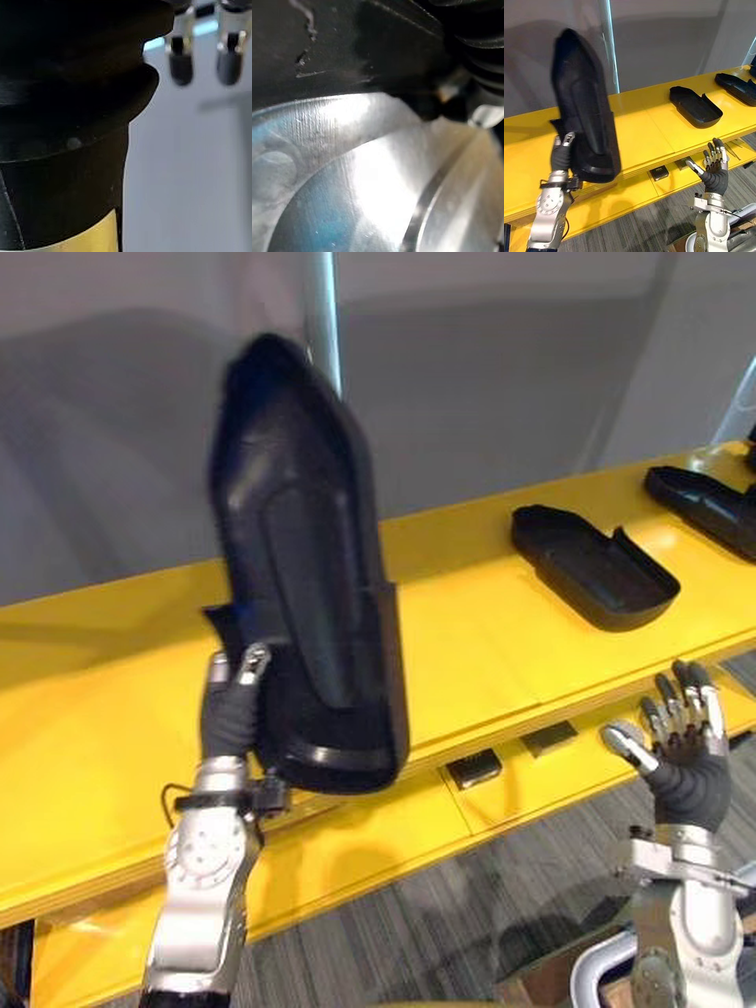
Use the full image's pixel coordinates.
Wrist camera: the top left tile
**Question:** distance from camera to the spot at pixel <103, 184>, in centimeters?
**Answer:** 8 cm

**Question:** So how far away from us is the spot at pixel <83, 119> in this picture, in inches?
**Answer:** 3 in

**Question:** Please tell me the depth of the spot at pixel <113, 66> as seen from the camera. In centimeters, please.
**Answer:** 7 cm

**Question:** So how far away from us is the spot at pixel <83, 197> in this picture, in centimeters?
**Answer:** 8 cm

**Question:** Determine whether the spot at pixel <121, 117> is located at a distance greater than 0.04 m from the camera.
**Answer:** yes

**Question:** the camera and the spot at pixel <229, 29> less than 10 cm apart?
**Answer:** no

